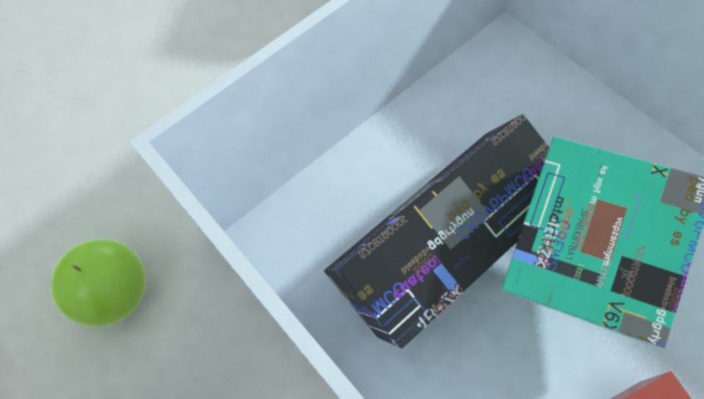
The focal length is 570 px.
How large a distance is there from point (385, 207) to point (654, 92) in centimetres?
26.8

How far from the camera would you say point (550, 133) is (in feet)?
1.789

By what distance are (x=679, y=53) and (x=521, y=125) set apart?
6.12 inches

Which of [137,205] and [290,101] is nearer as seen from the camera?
[290,101]

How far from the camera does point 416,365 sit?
1.517 ft

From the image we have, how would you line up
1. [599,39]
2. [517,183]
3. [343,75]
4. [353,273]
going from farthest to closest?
[599,39], [343,75], [517,183], [353,273]

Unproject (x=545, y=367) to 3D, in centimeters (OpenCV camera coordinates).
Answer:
(15.5, 13.5, 45.5)

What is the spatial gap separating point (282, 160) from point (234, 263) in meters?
0.189

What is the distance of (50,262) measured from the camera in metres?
0.524

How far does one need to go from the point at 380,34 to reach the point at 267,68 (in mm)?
118

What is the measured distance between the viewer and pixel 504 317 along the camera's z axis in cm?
47.4

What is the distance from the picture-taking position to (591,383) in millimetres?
448

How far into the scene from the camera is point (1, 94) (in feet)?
2.000

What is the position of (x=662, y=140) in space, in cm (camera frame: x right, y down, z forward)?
(29.2, -5.6, 53.5)

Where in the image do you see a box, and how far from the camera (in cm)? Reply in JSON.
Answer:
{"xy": [608, 240], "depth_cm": 36.7}

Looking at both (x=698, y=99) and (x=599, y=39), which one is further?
(x=599, y=39)

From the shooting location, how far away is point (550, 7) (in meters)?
0.557

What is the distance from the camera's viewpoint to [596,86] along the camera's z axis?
0.564 meters
